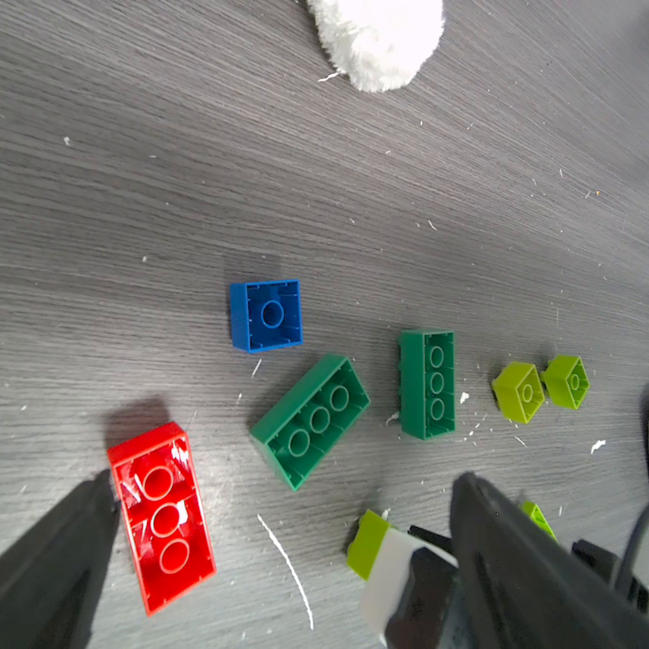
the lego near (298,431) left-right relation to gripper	right
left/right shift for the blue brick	left: 0.6 centimeters
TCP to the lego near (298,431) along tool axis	9.2 centimeters
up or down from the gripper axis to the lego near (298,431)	down
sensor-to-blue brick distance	19.7 centimeters
